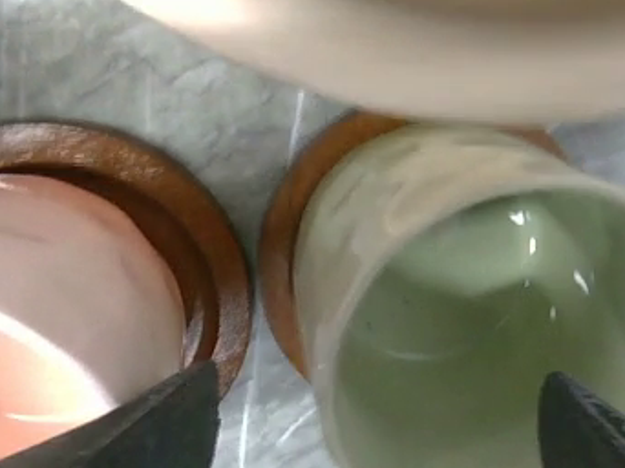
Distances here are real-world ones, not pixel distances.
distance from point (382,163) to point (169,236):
7 cm.
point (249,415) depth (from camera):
25 cm.
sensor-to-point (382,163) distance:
19 cm.
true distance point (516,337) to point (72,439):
15 cm.
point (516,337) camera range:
22 cm.
